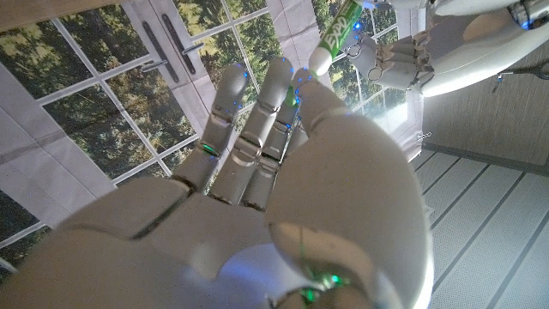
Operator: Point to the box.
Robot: I can't see the box here.
Operator: What's the distance to pixel (132, 16) from the camera position? A rough figure will do.
Robot: Approximately 41 cm.
Operator: Estimate, in the real 3D scene, the distance from pixel (197, 79) to pixel (486, 160). A rough figure will do.
Robot: Approximately 224 cm.
Operator: Can you see a marker? True or false?
Robot: True.
